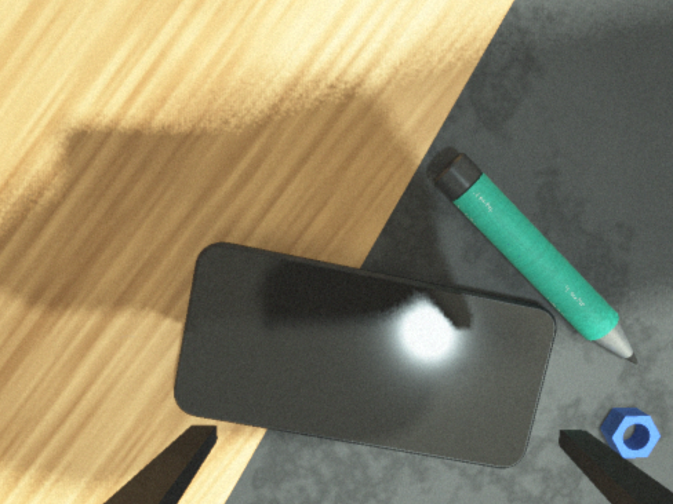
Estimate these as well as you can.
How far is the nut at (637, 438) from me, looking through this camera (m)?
approximately 0.212 meters
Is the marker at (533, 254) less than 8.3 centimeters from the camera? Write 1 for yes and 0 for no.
0
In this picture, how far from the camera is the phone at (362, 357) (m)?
approximately 0.205 meters
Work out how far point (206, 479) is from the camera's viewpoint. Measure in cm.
approximately 21.7 centimeters
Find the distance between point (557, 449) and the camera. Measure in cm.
approximately 21.6 centimeters
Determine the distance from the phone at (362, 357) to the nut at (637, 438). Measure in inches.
approximately 5.3 inches
